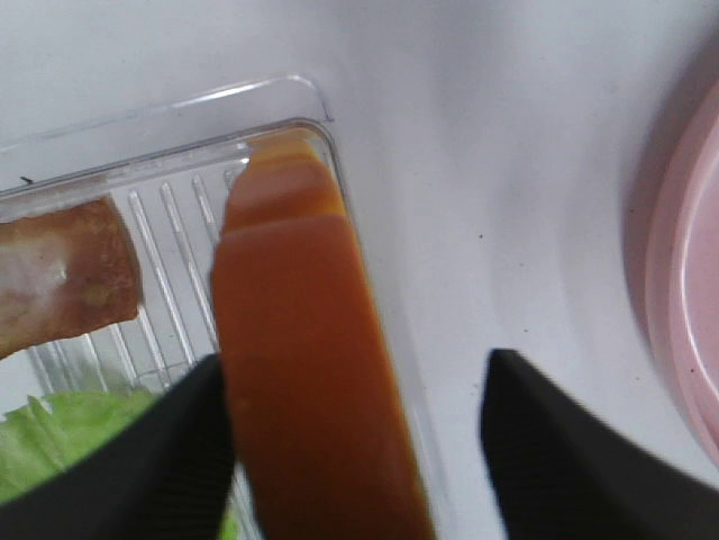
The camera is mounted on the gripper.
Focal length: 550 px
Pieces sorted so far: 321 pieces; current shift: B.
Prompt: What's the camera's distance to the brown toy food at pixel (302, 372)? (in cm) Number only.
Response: 7.7

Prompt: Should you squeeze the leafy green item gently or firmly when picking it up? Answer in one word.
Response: Gently

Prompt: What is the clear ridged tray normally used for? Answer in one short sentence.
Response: It is used to hold items together in one place.

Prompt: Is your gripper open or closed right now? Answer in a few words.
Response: Open, fingers apart

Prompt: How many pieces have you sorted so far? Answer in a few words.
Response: 321 pieces

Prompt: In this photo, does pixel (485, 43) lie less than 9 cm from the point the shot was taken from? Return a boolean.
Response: false

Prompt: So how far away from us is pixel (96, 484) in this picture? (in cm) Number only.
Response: 7.1

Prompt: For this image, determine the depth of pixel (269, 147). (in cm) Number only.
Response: 18.1

